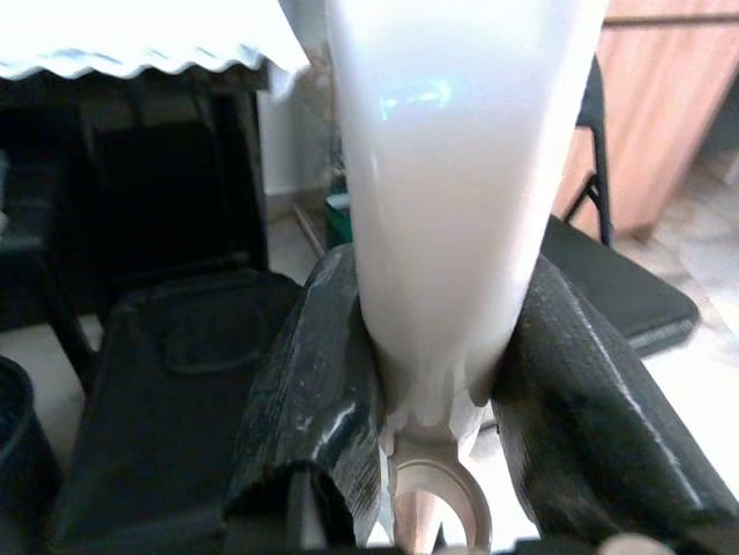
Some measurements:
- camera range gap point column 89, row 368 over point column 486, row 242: 0.723 m
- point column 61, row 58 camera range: 0.562 m
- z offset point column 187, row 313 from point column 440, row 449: 0.760 m
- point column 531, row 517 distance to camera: 0.067 m
